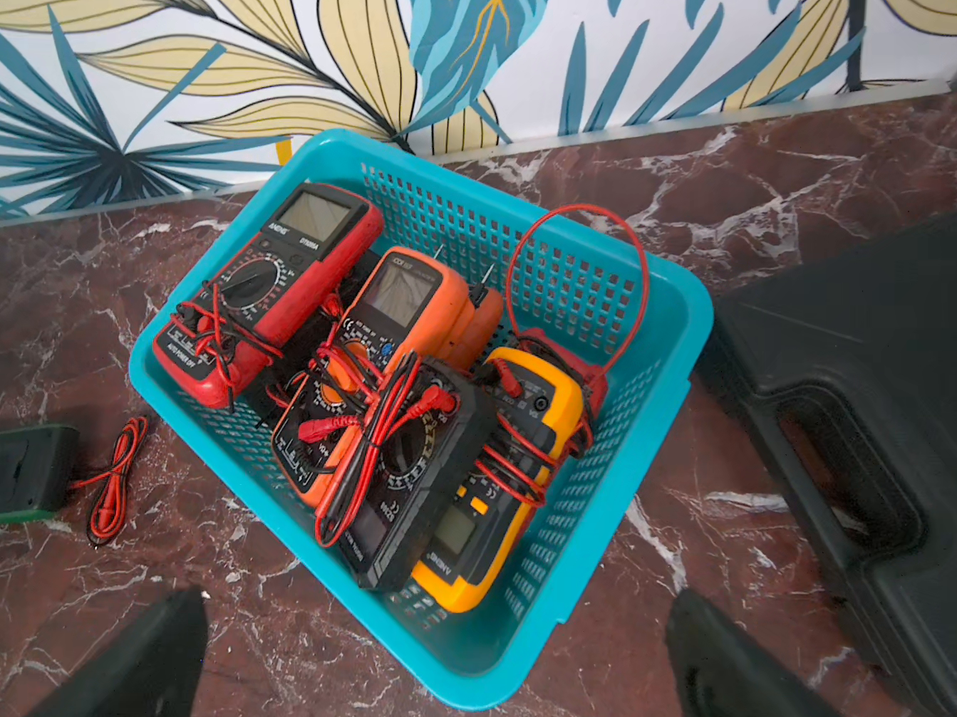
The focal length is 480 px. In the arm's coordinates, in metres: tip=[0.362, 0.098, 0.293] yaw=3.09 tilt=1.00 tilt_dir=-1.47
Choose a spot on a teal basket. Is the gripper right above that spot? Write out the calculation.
Teal basket: at (469, 655)
Going straight down, the gripper lands at: (509, 626)
Gap right in the image ≈ -0.023 m
Gap up in the image ≈ -0.012 m
Image right, in the arm's axes = (cos(yaw), sin(yaw)) = (cos(3.09), sin(3.09)) = (-0.999, 0.052)
Image up, in the arm's axes = (-sin(yaw), cos(yaw)) = (-0.052, -0.999)
Move = gap right × image right + gap up × image up = -0.023 × (-0.999, 0.052) + (-0.012) × (-0.052, -0.999) = (0.024, 0.011) m
Goal = tip + move = (0.362, 0.098) + (0.024, 0.011) = (0.386, 0.109) m
Distance to move = √(0.024² + 0.011²) = 0.026 m
Lined up (within 0.02 m)? 0.026 ≥ 0.02, so no
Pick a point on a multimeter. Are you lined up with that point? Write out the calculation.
Multimeter: at (227, 332)
Going straight down, the gripper lands at: (509, 626)
Gap right in the image ≈ -0.172 m
Gap up in the image ≈ 0.160 m
Image right, in the arm's axes = (cos(yaw), sin(yaw)) = (cos(3.09), sin(3.09)) = (-0.999, 0.052)
Image up, in the arm's axes = (-sin(yaw), cos(yaw)) = (-0.052, -0.999)
Move = gap right × image right + gap up × image up = -0.172 × (-0.999, 0.052) + 0.160 × (-0.052, -0.999) = (0.164, -0.169) m
Goal = tip + move = (0.362, 0.098) + (0.164, -0.169) = (0.526, -0.071) m
Distance to move = √(0.164² + (-0.169)²) = 0.235 m
Lined up (within 0.02 m)? 0.235 ≥ 0.02, so no
